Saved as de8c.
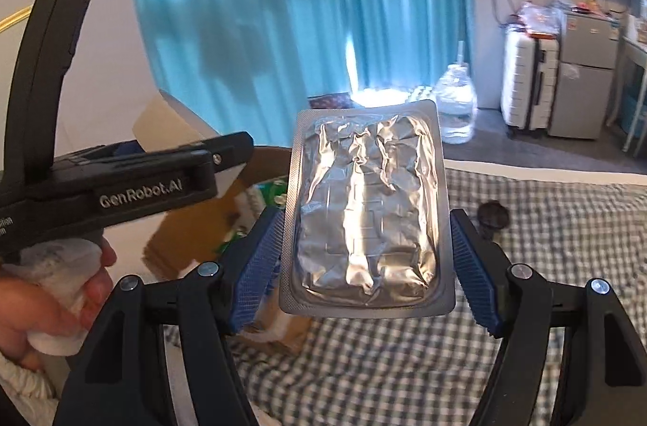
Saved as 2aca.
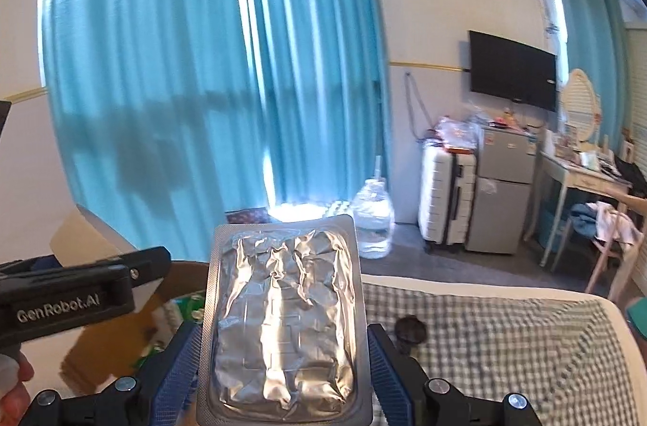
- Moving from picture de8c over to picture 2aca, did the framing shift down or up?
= up
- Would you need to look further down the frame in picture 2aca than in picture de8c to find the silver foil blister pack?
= yes
